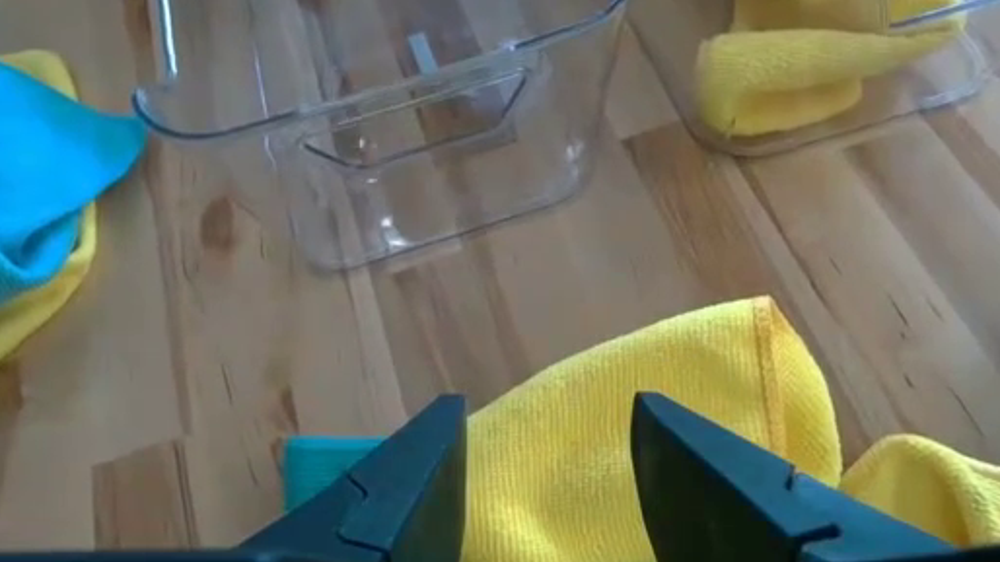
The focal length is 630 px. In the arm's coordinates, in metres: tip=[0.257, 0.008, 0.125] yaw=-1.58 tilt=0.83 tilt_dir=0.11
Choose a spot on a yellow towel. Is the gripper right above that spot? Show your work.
Yellow towel: at (588, 452)
Going straight down, the gripper lands at: (570, 515)
Error right in the picture ≈ 0.007 m
Error up in the picture ≈ 0.018 m
Picture right, in the arm's axes = (cos(yaw), sin(yaw)) = (cos(-1.58), sin(-1.58)) = (-0.009, -1.000)
Picture up, in the arm's axes = (-sin(yaw), cos(yaw)) = (1.000, -0.009)
Move = error right * picture right + error up * picture up = 0.007 * (-0.009, -1.000) + 0.018 * (1.000, -0.009) = (0.018, -0.007) m
New position = tip + move = (0.257, 0.008) + (0.018, -0.007) = (0.275, 0.001) m
Distance to move = sqrt(0.018^2 + (-0.007)^2) = 0.019 m
Lined up (within 0.02 m)? 0.019 < 0.02, so yes
